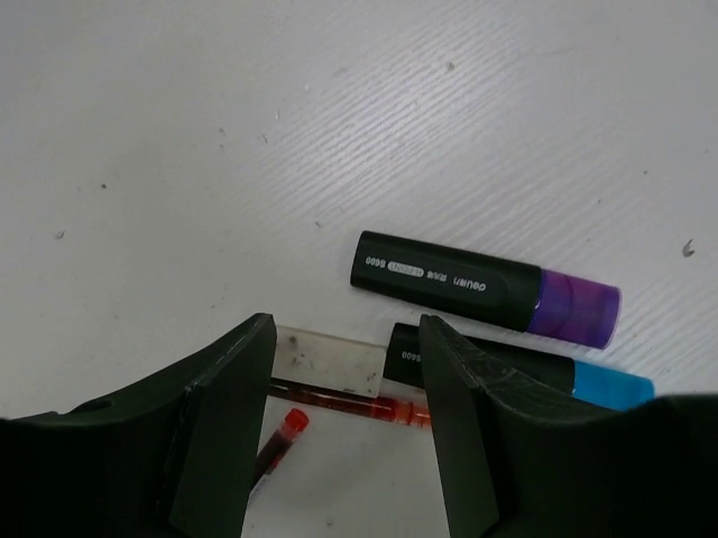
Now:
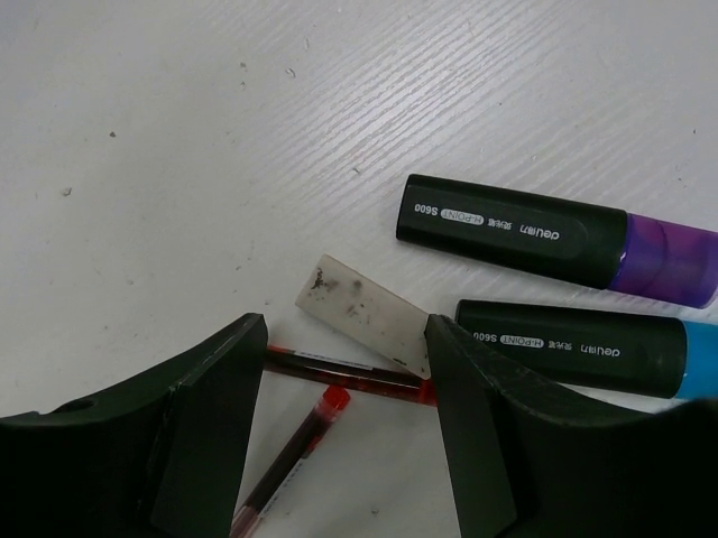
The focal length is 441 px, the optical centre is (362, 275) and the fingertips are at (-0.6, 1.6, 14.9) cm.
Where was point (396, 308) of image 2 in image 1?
[333, 350]
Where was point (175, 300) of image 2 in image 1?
[156, 334]
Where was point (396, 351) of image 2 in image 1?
[342, 382]
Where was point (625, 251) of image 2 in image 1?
[539, 301]
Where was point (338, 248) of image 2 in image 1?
[301, 291]
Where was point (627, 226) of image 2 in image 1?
[541, 281]
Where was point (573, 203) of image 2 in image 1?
[499, 260]
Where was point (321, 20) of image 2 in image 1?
[290, 95]
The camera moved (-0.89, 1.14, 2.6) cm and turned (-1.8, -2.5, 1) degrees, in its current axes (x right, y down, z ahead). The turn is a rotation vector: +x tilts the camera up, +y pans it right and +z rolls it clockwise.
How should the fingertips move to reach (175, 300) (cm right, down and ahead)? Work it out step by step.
Match in image 1: (156, 334)
Lens distortion: small
Without the rotation = (156, 334) rotated by (1.8, 2.5, -1) degrees = (181, 322)
Shift in y = 322 - 300 = 22 px
Pixels from centre = 322 - 275 = 47 px
Depth = (focal length × move down - pixels from centre × move ahead) / shift = (441 × 1.14 - 47 × 2.6) / 22 = (502.74 - 122.2) / 22 = 380.54 / 22 = 17.3 cm
Right of the camera = (x - centre x) × depth / focal length = (175 - 362) × 17.3 / 441 = -7.3 cm
Down from the camera = (y - centre y) × depth / focal length = (300 - 275) × 17.3 / 441 = 1.0 cm
Offset = (right, down, depth) - fingertips = (-7.3, 1.0, 17.3) - (-0.6, 1.6, 14.9) = (-6.7, -0.6, 2.4) cm
Between the fingers? no
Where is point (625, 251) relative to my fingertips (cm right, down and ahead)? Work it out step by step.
Match in image 1: (539, 301)
Lens distortion: small
Without the rotation = (539, 301) rotated by (1.8, 2.5, -1) degrees = (562, 284)
Shift in x = 562 - 625 = -63 px
Pixels from centre = 562 - 362 = 200 px
Depth = (focal length × move right - pixels from centre × move ahead) / shift = (441 × (-0.89) - 200 × 2.6) / (-63) = (-392.49 - 520) / (-63) = -912.49 / (-63) = 14.5 cm
Right of the camera ≈ 8.8 cm
Down from the camera ≈ -0.8 cm
Offset = (right, down, depth) - fingertips = (8.8, -0.8, 14.5) - (-0.6, 1.6, 14.9) = (9.4, -2.4, -0.4) cm
Between the fingers? no
